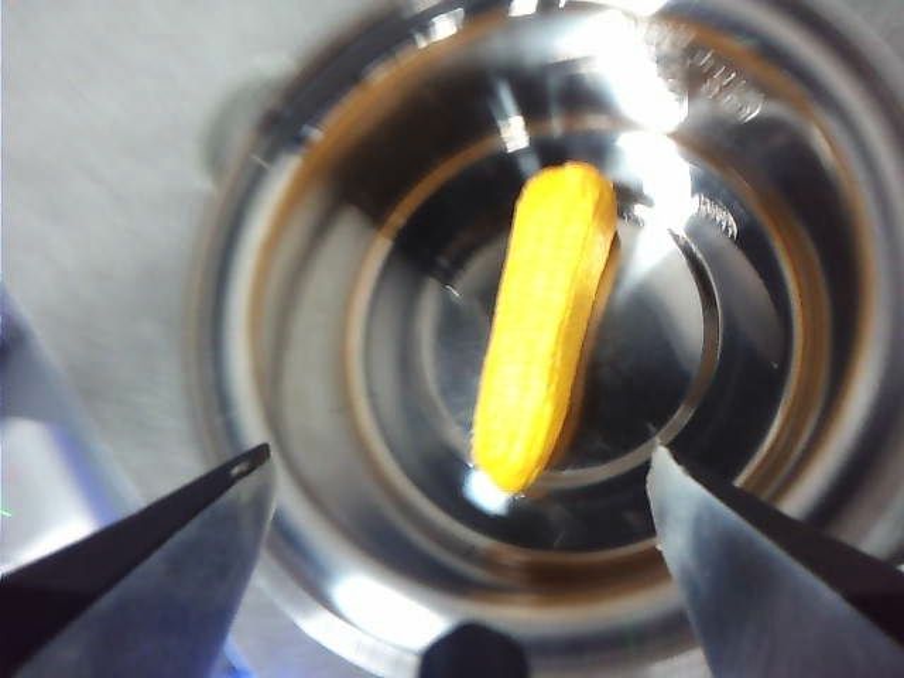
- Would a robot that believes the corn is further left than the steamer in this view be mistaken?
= yes
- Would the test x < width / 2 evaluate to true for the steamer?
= yes
